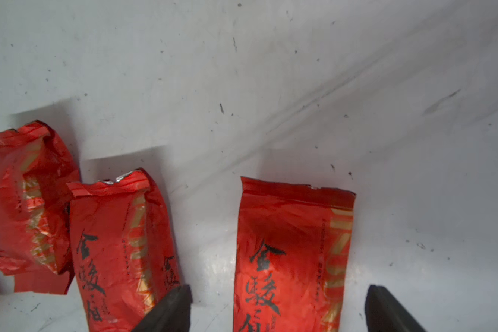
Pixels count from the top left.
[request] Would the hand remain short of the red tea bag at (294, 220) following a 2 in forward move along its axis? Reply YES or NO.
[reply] NO.
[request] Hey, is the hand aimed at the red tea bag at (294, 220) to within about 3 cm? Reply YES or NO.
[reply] YES.
